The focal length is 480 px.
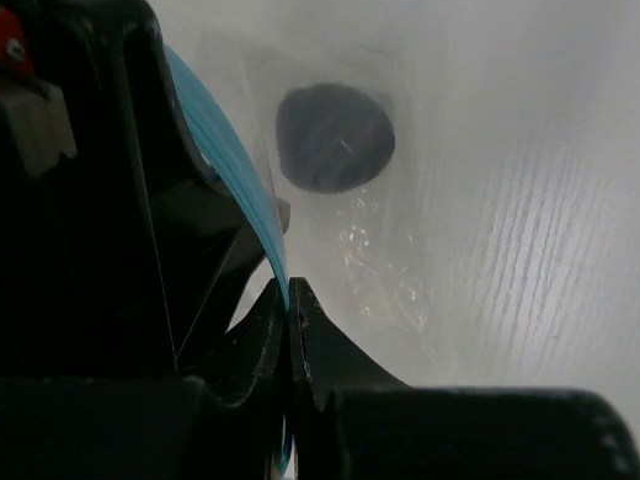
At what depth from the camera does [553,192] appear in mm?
249

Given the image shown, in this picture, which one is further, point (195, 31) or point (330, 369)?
point (195, 31)

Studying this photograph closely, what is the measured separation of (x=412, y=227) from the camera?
10.40 inches

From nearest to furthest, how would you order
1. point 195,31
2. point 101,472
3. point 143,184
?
point 101,472 < point 143,184 < point 195,31

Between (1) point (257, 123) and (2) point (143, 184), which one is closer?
(2) point (143, 184)

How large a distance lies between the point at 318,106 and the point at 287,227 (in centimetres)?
7.0

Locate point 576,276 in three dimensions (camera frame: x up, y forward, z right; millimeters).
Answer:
(-19, 254, 132)

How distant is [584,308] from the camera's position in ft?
0.84

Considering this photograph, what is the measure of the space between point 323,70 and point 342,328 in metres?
0.14

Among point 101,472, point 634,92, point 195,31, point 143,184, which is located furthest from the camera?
point 195,31

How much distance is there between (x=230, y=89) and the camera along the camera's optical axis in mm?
270

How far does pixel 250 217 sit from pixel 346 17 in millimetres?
167

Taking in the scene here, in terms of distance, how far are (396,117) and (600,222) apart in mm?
116

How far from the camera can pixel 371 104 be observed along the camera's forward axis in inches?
10.15

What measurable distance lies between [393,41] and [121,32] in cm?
21.2

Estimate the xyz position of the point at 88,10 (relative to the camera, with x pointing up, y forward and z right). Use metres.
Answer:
(0.031, 0.061, -0.031)

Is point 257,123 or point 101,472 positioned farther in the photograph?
point 257,123

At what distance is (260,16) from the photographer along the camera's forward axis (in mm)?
260

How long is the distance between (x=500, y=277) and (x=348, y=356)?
193 mm

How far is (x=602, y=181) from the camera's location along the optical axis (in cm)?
24.4

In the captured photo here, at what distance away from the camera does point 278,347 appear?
0.09m

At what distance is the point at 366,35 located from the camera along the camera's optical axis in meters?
0.25

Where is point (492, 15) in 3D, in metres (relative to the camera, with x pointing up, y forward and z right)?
(0.113, 0.241, 0.087)
